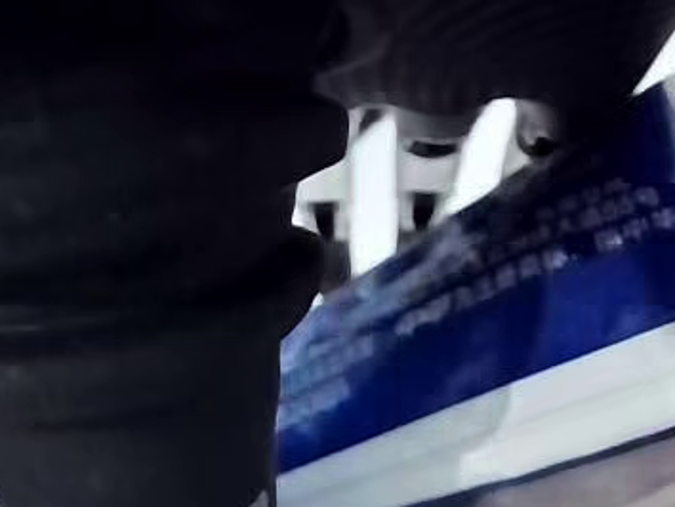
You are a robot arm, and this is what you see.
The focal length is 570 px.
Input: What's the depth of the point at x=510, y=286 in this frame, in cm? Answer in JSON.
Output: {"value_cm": 9.1}
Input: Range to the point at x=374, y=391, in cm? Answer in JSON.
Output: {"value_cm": 9.5}
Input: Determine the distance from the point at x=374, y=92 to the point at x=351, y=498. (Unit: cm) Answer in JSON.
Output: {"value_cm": 6.8}
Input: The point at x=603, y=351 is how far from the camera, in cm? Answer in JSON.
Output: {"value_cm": 8.2}
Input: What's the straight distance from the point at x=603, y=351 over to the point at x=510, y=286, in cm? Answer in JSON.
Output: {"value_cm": 1.8}
